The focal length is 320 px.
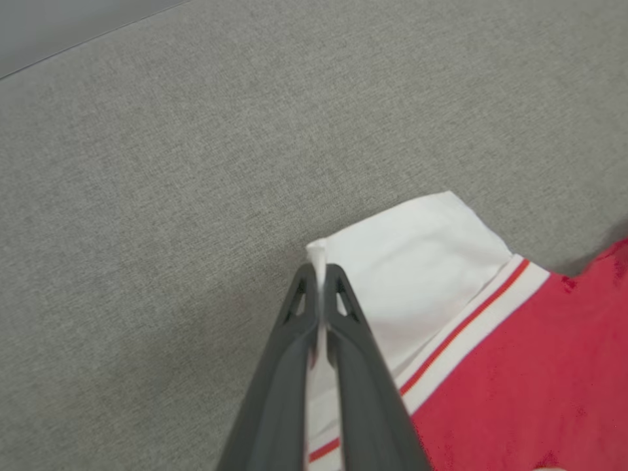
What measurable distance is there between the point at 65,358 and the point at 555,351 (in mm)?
245

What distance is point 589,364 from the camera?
167mm

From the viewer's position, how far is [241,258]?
16.1 cm

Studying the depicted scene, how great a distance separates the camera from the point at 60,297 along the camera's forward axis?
5.83 inches

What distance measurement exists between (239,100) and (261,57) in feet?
0.10

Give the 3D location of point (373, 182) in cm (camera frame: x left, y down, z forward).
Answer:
(-3.3, -2.9, 17.7)

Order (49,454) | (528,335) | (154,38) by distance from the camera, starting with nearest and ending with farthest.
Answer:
1. (49,454)
2. (528,335)
3. (154,38)

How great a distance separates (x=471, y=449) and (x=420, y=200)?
0.422 feet

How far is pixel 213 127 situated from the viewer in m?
0.17

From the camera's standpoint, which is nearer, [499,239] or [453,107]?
[499,239]

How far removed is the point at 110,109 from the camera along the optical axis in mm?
172

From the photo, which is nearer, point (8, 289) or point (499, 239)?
point (8, 289)

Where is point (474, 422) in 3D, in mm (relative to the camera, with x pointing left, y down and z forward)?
(-81, 94, 152)

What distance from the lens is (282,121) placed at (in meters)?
0.18

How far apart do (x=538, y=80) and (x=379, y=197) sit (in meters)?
0.15

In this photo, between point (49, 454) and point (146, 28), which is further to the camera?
point (146, 28)

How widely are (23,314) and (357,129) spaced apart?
0.19m

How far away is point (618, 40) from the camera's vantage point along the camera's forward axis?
0.778 ft

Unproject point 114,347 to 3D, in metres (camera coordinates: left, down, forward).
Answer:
(0.091, 0.051, 0.146)

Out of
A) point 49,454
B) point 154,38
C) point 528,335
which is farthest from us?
point 154,38

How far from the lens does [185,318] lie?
15.2 centimetres

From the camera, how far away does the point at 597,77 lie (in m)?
0.22
